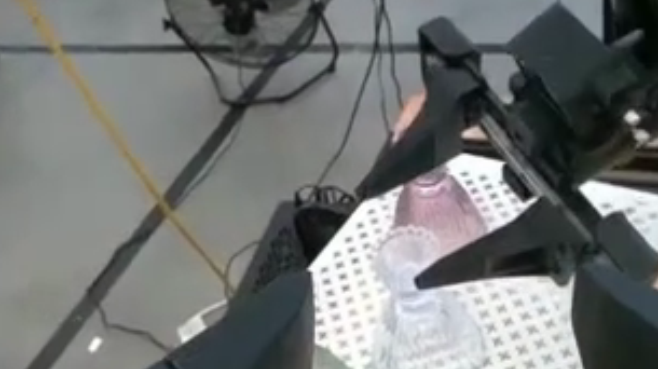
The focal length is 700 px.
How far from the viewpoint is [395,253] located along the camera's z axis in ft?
1.35

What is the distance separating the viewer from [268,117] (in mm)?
2523

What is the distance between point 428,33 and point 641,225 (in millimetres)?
210

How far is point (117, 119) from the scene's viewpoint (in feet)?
9.03

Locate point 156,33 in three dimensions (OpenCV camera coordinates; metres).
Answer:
(-0.791, -0.700, 3.270)

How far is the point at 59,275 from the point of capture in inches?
83.45

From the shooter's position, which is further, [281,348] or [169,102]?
[169,102]

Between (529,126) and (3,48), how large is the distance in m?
3.69

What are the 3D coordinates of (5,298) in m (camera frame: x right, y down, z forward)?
(-0.934, 0.331, 2.091)

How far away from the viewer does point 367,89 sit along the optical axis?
2.51 m

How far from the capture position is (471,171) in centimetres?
57.2

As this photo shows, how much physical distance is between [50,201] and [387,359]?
2225 mm

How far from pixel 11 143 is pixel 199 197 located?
1.02m

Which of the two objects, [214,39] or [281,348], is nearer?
[281,348]

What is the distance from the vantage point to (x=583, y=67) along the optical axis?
0.29 metres

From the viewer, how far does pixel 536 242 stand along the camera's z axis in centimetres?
33.6

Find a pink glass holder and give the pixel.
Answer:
(434, 212)

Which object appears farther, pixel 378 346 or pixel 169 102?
pixel 169 102
